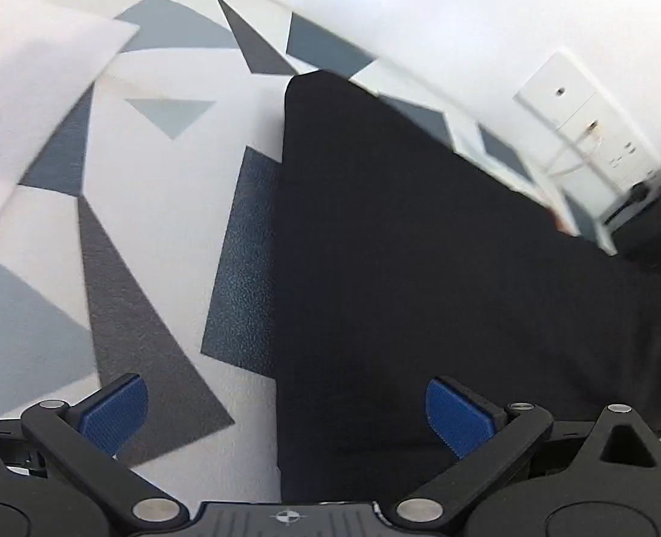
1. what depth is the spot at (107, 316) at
approx. 0.173 m
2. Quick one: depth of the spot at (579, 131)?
approx. 0.555 m
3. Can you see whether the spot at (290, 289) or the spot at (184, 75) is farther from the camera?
the spot at (184, 75)
